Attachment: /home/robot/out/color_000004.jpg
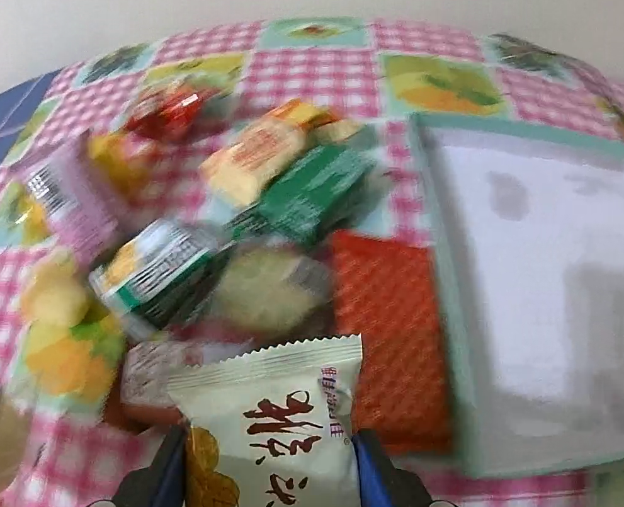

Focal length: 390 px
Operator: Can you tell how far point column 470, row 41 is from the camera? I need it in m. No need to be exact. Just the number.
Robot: 0.39
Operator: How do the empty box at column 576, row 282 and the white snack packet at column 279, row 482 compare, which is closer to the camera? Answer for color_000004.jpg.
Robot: white snack packet
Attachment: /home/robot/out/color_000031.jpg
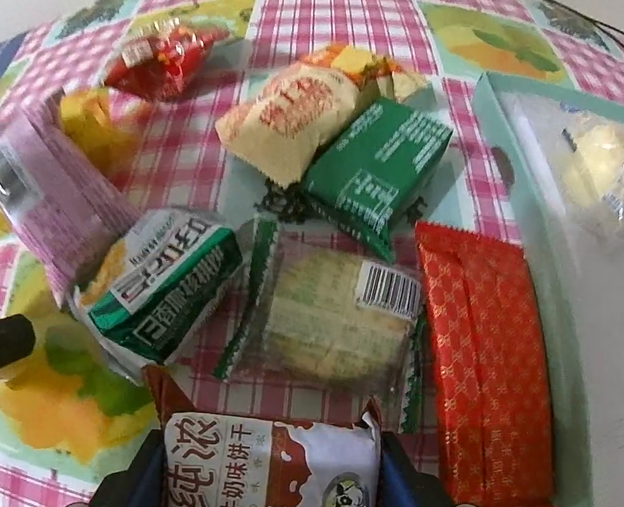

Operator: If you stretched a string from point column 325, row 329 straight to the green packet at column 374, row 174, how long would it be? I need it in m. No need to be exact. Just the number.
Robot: 0.07
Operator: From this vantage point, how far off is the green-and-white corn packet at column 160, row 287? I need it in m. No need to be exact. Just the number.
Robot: 0.13
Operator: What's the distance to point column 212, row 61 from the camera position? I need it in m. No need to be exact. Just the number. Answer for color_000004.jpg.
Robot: 0.38
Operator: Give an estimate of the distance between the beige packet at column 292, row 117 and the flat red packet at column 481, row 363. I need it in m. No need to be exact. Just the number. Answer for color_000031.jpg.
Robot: 0.13
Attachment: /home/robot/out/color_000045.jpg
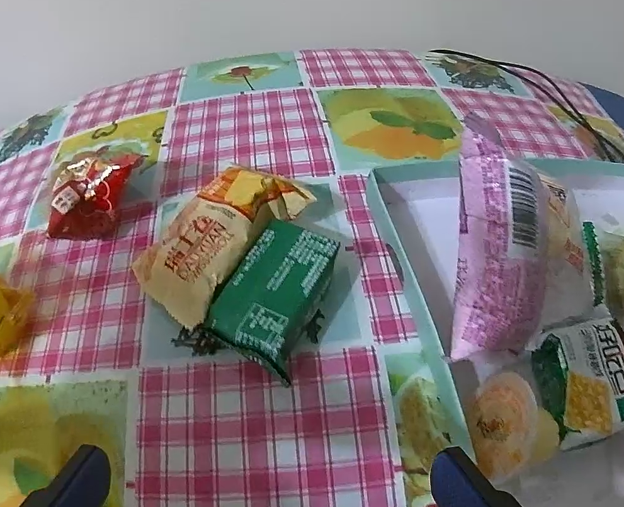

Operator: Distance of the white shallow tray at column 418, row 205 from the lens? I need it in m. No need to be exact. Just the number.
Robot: 0.25
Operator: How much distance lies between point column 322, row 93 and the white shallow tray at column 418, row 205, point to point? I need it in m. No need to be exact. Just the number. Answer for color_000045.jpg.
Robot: 0.15
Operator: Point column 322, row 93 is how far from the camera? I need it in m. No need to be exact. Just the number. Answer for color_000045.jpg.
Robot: 0.33
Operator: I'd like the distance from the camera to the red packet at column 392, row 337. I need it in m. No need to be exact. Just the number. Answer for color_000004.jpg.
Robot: 0.19
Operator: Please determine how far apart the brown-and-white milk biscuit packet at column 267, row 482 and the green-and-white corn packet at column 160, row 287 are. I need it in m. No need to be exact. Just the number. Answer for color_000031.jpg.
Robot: 0.08
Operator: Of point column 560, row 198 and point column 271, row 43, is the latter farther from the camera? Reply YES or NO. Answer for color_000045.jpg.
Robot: YES
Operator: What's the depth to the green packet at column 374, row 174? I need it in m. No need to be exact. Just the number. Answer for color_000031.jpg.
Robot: 0.16
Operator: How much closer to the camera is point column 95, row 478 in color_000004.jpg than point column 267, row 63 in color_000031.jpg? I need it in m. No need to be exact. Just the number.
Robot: 0.08
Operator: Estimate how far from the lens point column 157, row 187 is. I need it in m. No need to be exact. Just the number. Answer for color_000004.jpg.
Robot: 0.28
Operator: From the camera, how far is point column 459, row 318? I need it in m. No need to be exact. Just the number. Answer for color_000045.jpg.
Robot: 0.15
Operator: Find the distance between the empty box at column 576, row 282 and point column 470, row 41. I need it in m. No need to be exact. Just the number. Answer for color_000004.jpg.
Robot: 0.32
